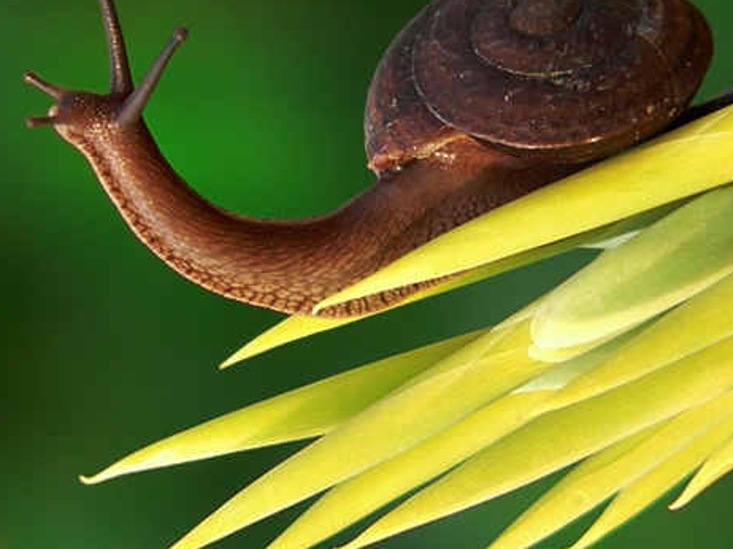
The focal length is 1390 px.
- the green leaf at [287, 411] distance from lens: 127 millimetres
